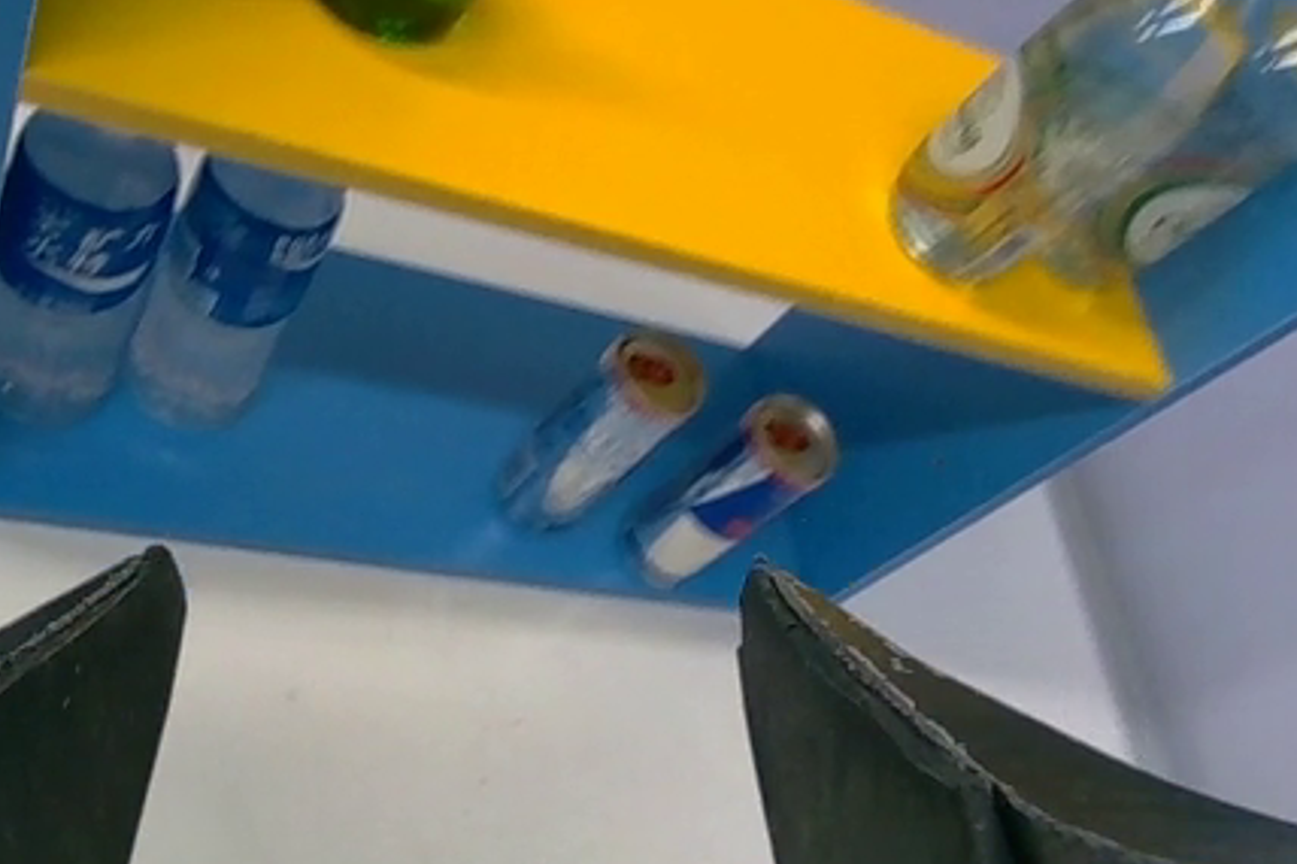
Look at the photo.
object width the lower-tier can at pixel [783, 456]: 43 mm
